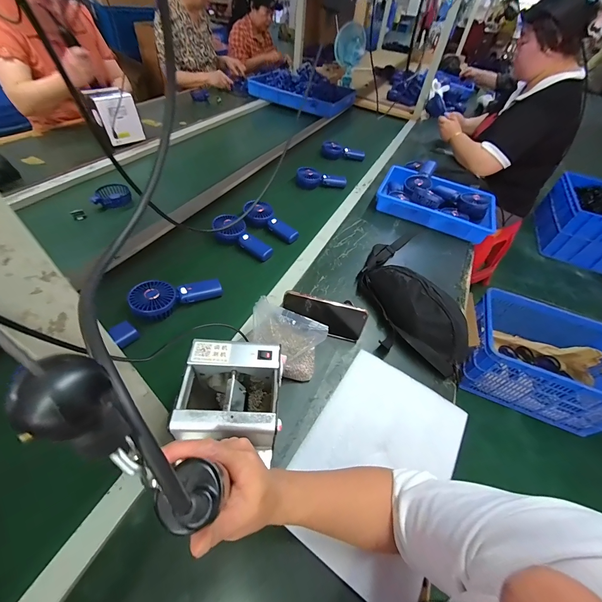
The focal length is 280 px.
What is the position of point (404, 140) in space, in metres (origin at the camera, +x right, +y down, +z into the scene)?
(0.460, -0.715, 1.250)

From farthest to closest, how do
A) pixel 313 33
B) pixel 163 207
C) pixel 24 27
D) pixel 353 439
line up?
pixel 313 33
pixel 163 207
pixel 24 27
pixel 353 439

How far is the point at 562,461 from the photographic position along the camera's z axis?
3.533 feet

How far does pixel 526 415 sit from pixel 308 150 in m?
1.467

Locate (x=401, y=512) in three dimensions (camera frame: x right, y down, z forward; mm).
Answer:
(112, 236, 313)

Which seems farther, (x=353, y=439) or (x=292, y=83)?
(x=292, y=83)

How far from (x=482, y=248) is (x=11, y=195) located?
190.7cm

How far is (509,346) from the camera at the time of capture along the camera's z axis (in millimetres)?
1407

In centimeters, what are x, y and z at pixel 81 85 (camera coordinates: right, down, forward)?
(-75.4, -74.2, 96.5)

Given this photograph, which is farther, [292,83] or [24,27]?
[292,83]

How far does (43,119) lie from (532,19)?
1834 mm

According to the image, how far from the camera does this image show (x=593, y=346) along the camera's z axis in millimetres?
1243

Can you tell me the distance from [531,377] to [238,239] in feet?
4.045

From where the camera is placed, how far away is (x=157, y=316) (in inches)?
22.29

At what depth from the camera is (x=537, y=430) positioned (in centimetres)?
121.1

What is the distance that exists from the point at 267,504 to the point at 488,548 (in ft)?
0.575

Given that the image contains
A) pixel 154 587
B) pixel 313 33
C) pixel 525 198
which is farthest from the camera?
pixel 313 33

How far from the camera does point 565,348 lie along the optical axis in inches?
51.91

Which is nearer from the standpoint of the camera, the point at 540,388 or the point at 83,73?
the point at 83,73

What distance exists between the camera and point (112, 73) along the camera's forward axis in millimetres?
1211

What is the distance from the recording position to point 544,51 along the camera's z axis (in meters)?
0.966

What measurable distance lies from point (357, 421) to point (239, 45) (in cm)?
256.0

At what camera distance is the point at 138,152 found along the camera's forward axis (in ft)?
3.277
